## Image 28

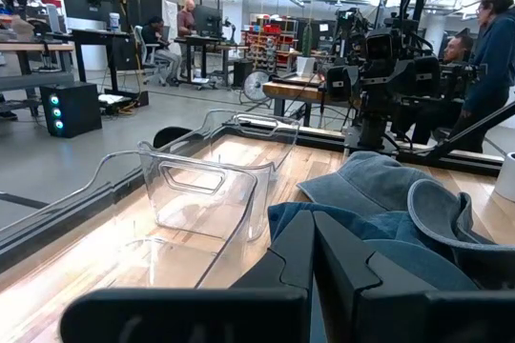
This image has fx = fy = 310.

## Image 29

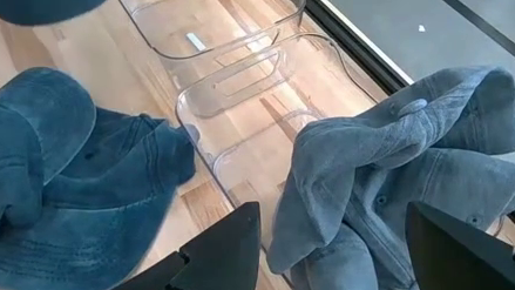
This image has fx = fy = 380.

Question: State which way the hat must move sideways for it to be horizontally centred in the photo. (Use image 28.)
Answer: Left

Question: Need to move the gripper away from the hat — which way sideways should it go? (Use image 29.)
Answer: Right

